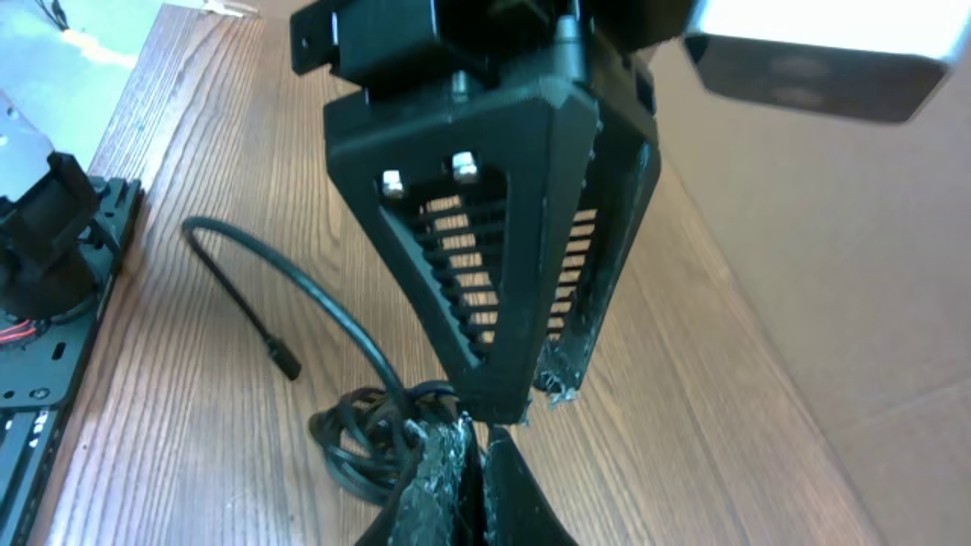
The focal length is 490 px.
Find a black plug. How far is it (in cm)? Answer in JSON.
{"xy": [281, 355], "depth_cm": 45.4}
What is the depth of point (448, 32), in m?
0.096
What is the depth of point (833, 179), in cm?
57.5
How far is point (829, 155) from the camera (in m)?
0.580
